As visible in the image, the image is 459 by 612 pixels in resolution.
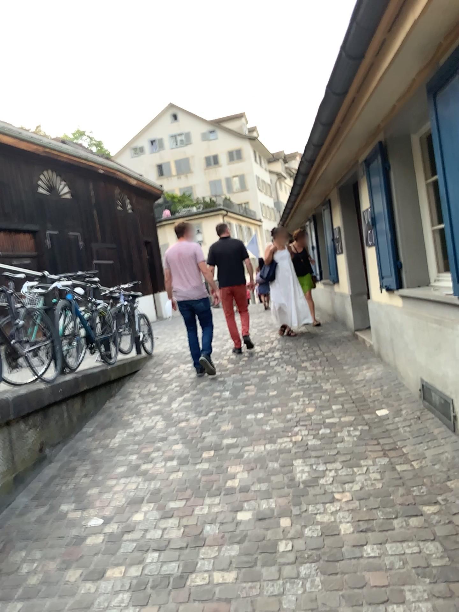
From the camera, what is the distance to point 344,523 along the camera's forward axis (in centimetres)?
262

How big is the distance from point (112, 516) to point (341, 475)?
4.60 ft

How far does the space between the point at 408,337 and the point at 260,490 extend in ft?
5.80

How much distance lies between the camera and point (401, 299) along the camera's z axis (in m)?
4.11

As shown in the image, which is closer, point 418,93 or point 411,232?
point 418,93

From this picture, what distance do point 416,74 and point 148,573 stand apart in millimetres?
3076

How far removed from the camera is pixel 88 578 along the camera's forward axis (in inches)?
96.7

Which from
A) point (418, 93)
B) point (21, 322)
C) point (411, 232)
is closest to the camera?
point (418, 93)

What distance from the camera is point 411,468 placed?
10.1 feet

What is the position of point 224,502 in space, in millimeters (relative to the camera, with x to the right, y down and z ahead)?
(-33, 1166, 3010)

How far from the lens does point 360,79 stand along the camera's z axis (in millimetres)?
3250

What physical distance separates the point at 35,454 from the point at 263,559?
2.25 m

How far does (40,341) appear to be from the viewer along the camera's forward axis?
4.29 m

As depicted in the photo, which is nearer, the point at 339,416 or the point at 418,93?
the point at 418,93

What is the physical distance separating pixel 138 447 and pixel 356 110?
10.2 feet

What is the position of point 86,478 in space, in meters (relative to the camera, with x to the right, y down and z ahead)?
(-1.03, 1.24, 3.65)

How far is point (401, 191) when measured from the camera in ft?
13.9

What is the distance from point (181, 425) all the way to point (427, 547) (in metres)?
2.49

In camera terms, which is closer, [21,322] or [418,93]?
[418,93]

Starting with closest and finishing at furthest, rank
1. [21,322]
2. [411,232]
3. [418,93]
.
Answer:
[418,93], [21,322], [411,232]

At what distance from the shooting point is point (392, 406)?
162 inches

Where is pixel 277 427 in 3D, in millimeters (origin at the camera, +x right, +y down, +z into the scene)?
(373, 983, 4059)

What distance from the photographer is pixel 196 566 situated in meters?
2.44
